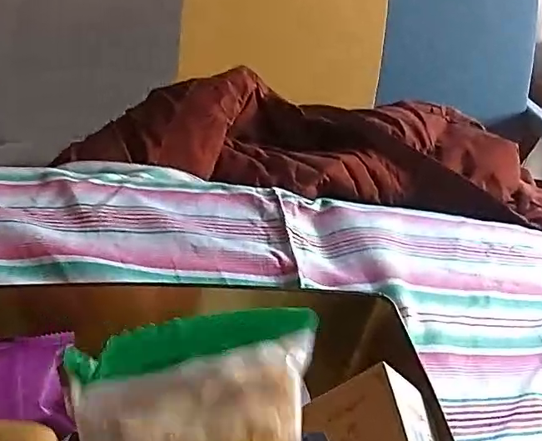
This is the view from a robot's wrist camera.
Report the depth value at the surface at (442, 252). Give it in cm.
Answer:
45.3 cm
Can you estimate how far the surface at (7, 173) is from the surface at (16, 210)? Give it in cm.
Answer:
7.3 cm
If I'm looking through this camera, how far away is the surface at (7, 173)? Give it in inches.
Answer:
17.7 in
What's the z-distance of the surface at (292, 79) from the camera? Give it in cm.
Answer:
96.3 cm
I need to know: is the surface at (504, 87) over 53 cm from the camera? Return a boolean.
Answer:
true
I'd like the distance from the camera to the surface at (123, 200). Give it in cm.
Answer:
42.6 cm
